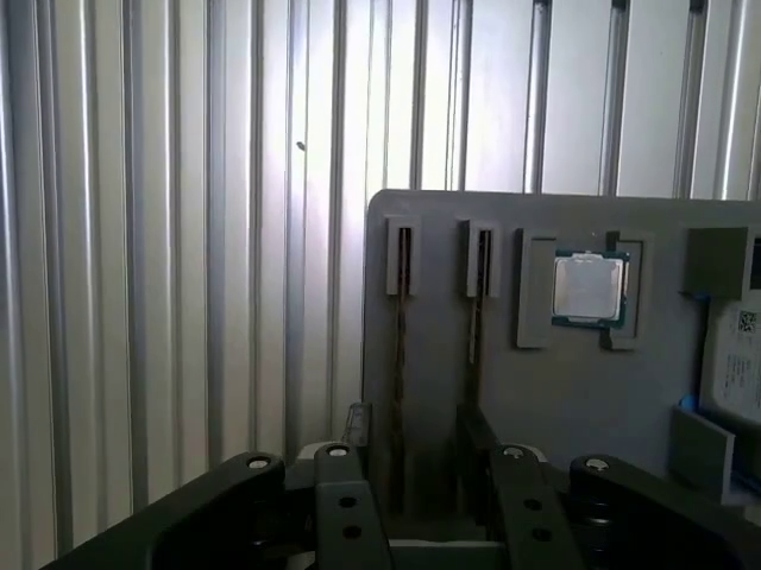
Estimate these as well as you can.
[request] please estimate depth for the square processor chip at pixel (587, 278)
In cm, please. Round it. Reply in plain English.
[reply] From the viewpoint of this photo, the square processor chip at pixel (587, 278) is 23 centimetres away.
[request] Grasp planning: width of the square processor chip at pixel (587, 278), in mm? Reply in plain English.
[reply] The width of the square processor chip at pixel (587, 278) is 34 millimetres.
